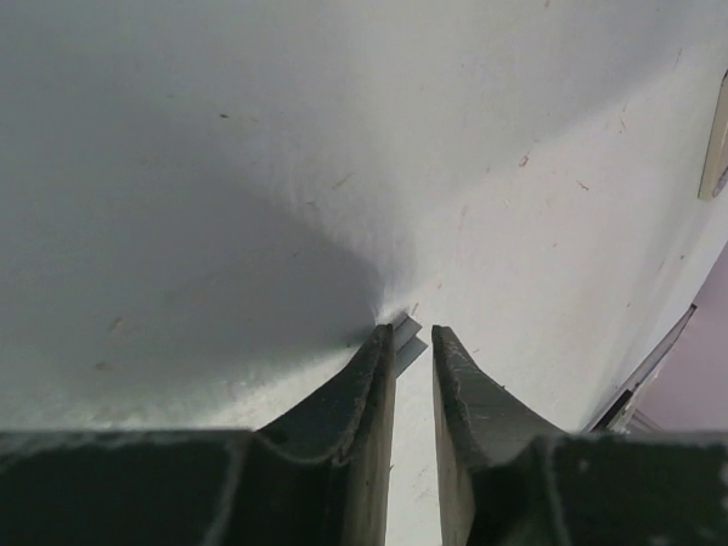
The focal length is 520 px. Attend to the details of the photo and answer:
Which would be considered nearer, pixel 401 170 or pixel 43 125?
pixel 43 125

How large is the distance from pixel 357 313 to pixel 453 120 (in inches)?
2.13

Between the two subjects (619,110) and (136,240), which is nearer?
(136,240)

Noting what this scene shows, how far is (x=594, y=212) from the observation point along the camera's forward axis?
0.23 metres

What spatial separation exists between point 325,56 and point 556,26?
74mm

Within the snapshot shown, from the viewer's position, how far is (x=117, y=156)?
0.07 metres

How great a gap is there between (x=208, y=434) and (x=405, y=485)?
0.23 meters

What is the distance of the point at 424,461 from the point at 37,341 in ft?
0.65

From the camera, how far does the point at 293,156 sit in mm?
96

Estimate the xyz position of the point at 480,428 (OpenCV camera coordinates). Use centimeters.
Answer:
(1.7, 2.2, 7.2)

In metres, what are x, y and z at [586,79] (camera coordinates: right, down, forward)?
(0.069, -0.060, 0.156)

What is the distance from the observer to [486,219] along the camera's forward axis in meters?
0.16

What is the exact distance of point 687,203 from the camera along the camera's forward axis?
1.163 feet

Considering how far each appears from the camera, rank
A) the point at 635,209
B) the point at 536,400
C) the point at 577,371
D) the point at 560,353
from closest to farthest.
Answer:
the point at 635,209, the point at 560,353, the point at 536,400, the point at 577,371

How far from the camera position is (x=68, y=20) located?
0.207ft

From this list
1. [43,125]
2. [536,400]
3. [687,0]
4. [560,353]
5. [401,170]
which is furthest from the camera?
[536,400]

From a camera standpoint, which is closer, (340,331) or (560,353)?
(340,331)

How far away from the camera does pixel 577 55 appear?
0.14 m

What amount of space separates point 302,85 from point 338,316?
61mm

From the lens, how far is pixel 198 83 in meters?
0.08

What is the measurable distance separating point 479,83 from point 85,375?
0.10m

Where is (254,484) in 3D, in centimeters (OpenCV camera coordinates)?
(-0.7, 1.4, 3.6)

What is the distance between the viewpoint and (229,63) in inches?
3.08
